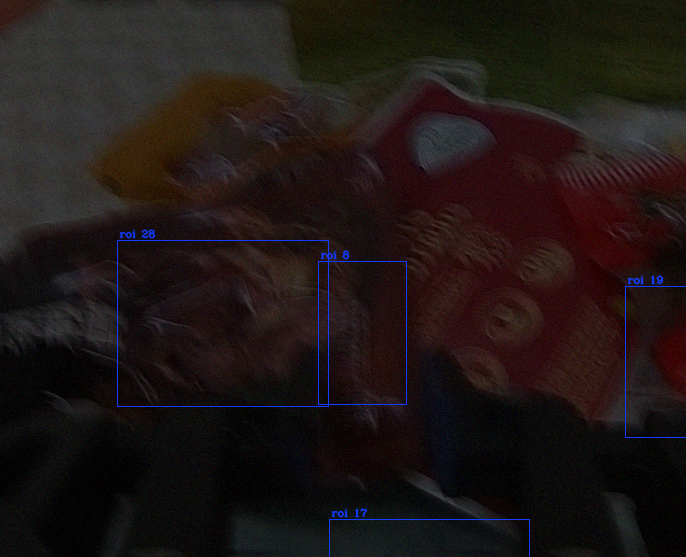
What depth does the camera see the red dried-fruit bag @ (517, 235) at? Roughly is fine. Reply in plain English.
The red dried-fruit bag @ (517, 235) sits 194 mm from the camera.
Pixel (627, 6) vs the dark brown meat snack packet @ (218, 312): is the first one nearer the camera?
No.
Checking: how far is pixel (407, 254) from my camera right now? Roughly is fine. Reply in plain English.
From the lens, pixel (407, 254) is about 192 mm away.
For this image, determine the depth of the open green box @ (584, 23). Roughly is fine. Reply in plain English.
The open green box @ (584, 23) sits 276 mm from the camera.
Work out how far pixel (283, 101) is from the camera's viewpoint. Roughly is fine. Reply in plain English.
The depth at pixel (283, 101) is 270 mm.
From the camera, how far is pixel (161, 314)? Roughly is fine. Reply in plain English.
Pixel (161, 314) is at a depth of 185 mm.
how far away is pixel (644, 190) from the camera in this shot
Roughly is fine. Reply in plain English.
The camera's distance to pixel (644, 190) comes out to 184 mm.
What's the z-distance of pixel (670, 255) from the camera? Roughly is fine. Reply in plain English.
Measured from the camera, pixel (670, 255) is 170 mm away.
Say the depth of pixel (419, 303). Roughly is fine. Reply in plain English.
From the lens, pixel (419, 303) is about 186 mm away.
